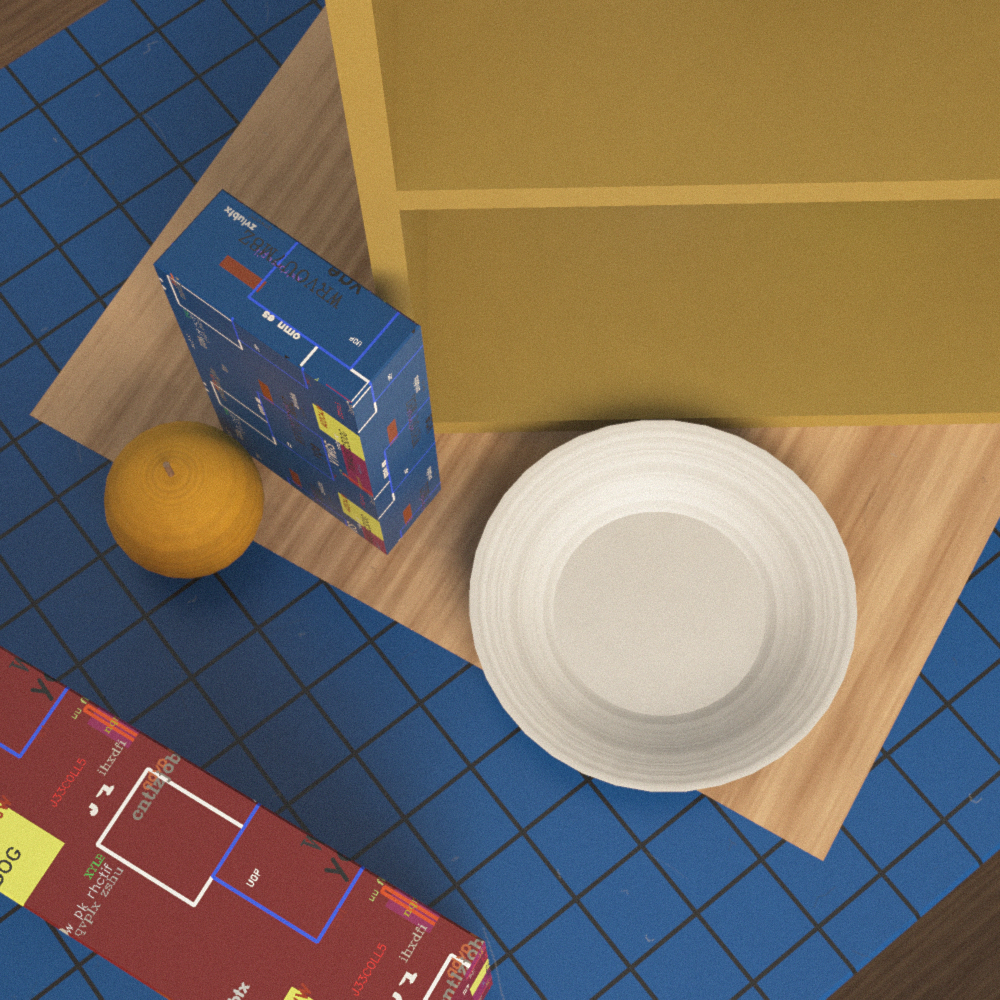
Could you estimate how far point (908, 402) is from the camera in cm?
73.6

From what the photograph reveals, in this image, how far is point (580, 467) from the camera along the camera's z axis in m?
0.723

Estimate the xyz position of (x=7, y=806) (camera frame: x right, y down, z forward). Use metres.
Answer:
(-0.151, 0.094, 0.539)

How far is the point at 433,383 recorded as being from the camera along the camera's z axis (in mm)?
741

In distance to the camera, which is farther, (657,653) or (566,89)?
(657,653)

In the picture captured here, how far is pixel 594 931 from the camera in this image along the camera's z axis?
676 millimetres

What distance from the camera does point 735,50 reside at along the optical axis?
0.572 m

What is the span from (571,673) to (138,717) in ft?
0.574

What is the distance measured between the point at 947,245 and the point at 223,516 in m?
0.332

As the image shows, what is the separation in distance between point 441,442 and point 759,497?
0.445ft

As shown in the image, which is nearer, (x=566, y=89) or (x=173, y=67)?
(x=566, y=89)

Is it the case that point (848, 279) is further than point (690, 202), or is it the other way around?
point (848, 279)

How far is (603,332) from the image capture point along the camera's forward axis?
0.749 m

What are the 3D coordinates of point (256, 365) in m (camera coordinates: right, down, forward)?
(-0.086, -0.047, 0.617)

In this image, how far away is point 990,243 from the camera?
0.761 m

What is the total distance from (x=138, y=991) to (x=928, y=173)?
0.415 meters

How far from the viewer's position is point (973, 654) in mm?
712
